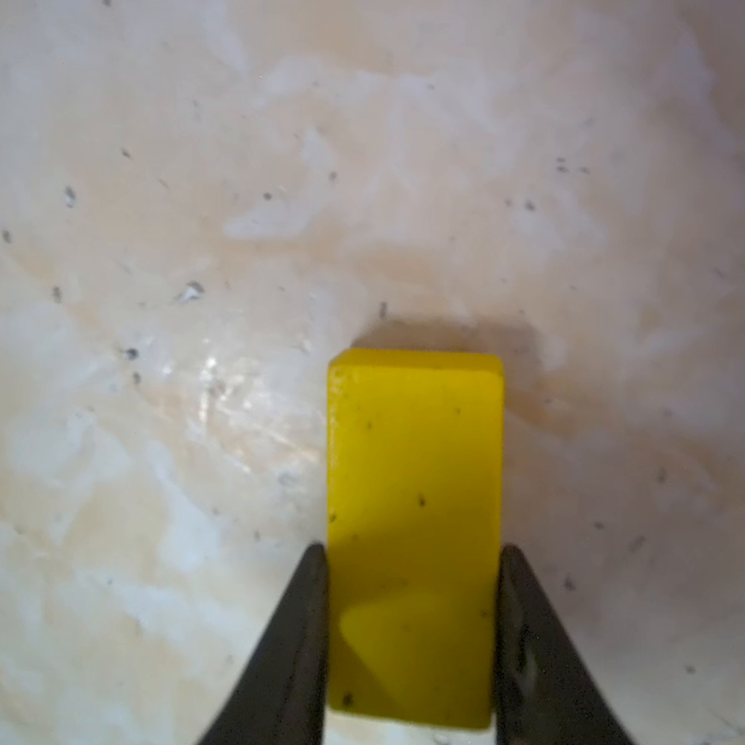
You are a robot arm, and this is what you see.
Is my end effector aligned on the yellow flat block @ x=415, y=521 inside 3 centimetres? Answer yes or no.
yes
